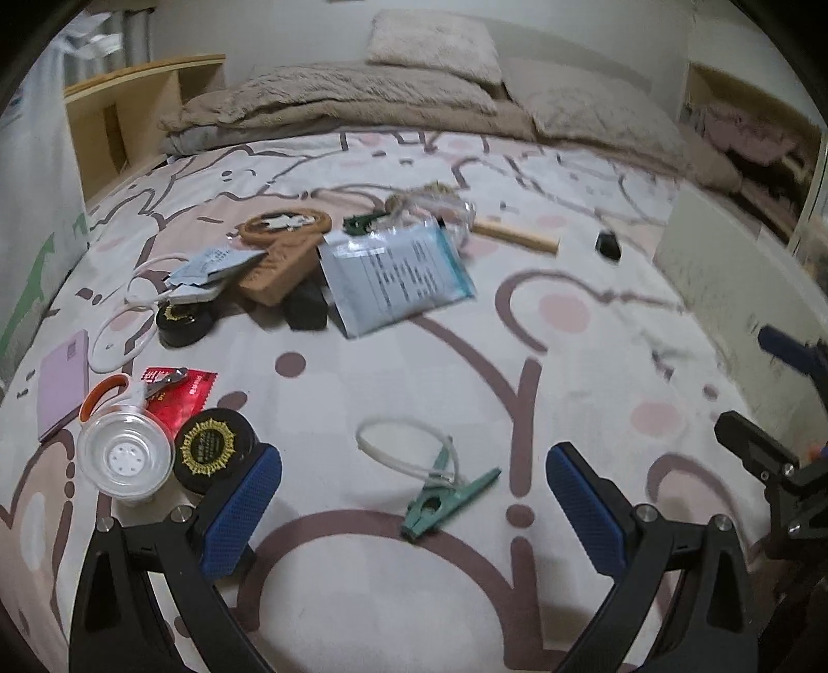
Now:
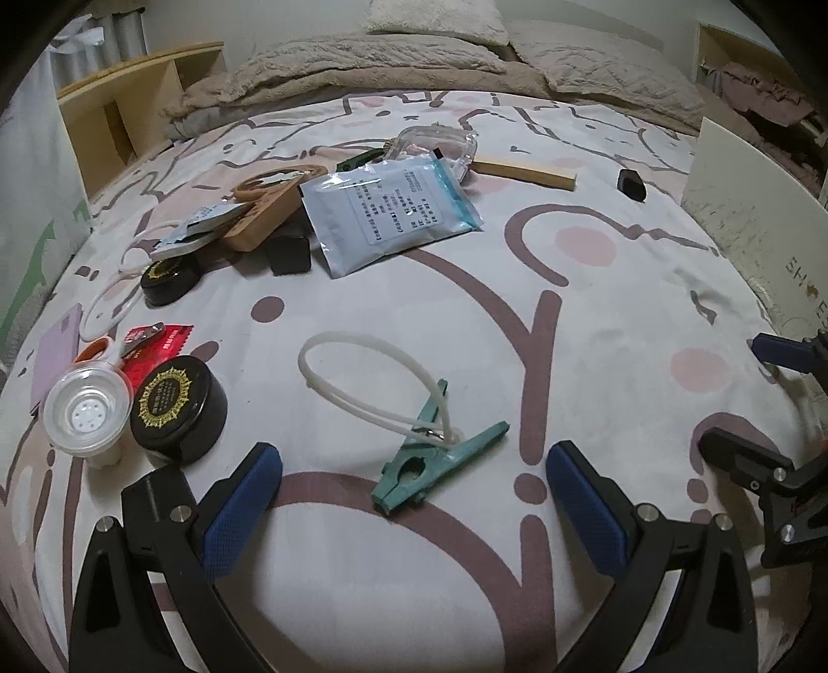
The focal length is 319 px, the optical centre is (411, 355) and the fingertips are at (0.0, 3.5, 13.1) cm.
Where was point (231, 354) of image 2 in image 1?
[262, 407]
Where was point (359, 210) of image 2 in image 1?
[373, 279]
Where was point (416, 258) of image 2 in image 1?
[420, 324]
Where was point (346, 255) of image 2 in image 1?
[361, 319]
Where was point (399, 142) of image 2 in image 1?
[403, 201]
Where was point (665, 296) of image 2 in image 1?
[629, 359]
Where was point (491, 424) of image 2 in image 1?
[488, 470]
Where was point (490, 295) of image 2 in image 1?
[483, 361]
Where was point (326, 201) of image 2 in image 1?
[344, 267]
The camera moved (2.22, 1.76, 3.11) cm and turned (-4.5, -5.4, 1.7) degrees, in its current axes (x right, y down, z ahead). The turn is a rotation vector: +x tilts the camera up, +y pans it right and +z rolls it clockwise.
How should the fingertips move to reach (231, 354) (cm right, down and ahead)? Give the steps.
In image 1: (262, 407)
Lens distortion: too large to triangulate
Depth ≈ 14.1 cm
Right of the camera ≈ -9.0 cm
Down from the camera ≈ 0.0 cm
From the fingertips = (right, down, depth) - fingertips = (-9.0, 0.0, 14.1) - (0.0, 3.5, 13.1) = (-9.0, -3.5, 1.0) cm
Between the fingers? no
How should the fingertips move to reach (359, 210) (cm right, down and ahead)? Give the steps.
In image 1: (373, 279)
Lens distortion: too large to triangulate
Depth ≈ 17.0 cm
Right of the camera ≈ -3.0 cm
Down from the camera ≈ -8.4 cm
From the fingertips = (right, down, depth) - fingertips = (-3.0, -8.4, 17.0) - (0.0, 3.5, 13.1) = (-3.0, -11.9, 3.9) cm
Between the fingers? no
